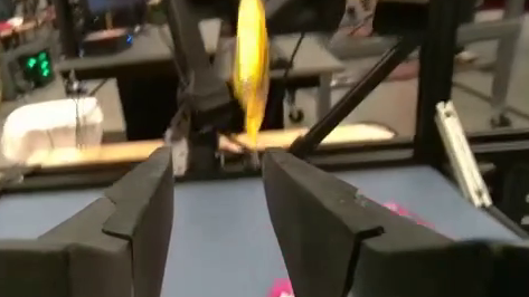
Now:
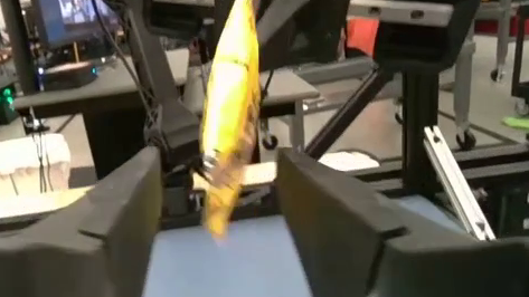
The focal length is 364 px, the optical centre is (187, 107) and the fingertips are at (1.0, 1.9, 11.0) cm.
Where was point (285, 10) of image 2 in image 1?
out of view
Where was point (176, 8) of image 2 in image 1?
out of view
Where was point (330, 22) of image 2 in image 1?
out of view
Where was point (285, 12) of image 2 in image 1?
out of view
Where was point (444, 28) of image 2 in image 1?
[427, 4]
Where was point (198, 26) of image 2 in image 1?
[229, 5]
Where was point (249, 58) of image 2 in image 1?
[259, 36]
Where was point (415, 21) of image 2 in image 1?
out of view
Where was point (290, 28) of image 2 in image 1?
[294, 6]
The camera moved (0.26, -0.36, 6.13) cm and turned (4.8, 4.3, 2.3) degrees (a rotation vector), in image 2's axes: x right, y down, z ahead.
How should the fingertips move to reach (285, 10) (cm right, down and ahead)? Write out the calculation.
In image 1: out of view, so can't triangulate
Depth ≈ 16.6 cm
Right of the camera = (x - centre x) · depth / focal length = (285 - 187) · 16.6 / 364 = 4.5 cm
Down from the camera = (y - centre y) · depth / focal length = (10 - 107) · 16.6 / 364 = -4.4 cm
From the fingertips = (right, down, depth) - fingertips = (4.5, -4.4, 16.6) - (1.0, 1.9, 11.0) = (3.5, -6.3, 5.6) cm
Between the fingers? no
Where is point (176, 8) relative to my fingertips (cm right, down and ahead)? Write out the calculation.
In image 1: out of view, so can't triangulate
Depth ≈ 24.6 cm
Right of the camera = (x - centre x) · depth / focal length = (176 - 187) · 24.6 / 364 = -0.7 cm
Down from the camera = (y - centre y) · depth / focal length = (8 - 107) · 24.6 / 364 = -6.7 cm
From the fingertips = (right, down, depth) - fingertips = (-0.7, -6.7, 24.6) - (1.0, 1.9, 11.0) = (-1.7, -8.6, 13.6) cm
Between the fingers? no
